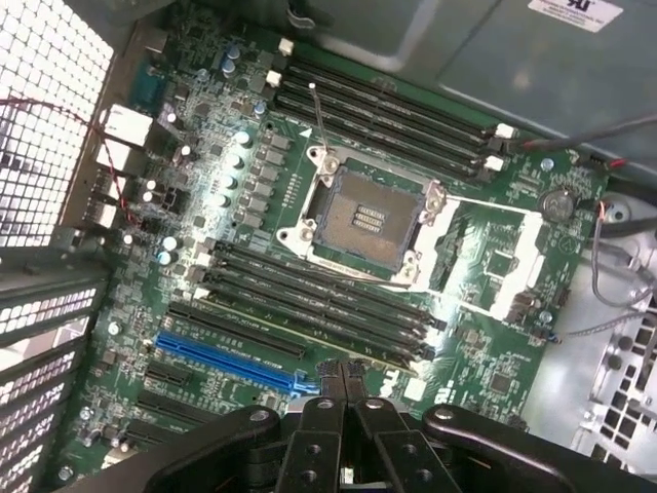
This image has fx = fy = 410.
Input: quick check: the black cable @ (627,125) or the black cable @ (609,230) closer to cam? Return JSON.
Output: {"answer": "black cable @ (627,125)"}
